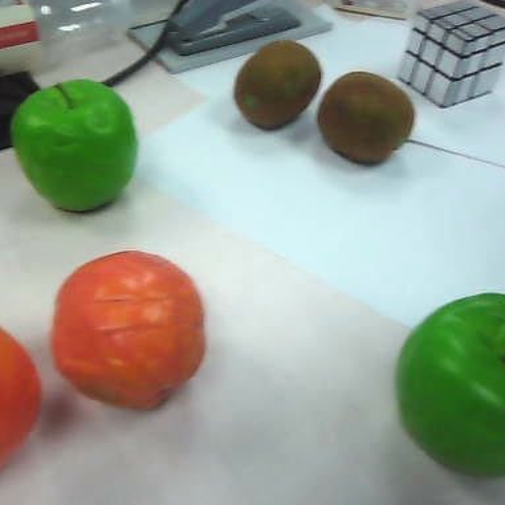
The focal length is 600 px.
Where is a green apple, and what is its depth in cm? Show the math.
Location: (495, 374)
Edge pixels: (497, 294), (497, 475)
Size in pixels = 475 - 294 = 181 px
Physical size ≈ 7.9 cm
Depth = focal length × physical size / size in pixels = 600 × 7.9 / 181 = 26.2 cm
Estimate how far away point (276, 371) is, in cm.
32.7
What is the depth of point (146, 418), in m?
0.31
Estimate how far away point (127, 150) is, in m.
0.38
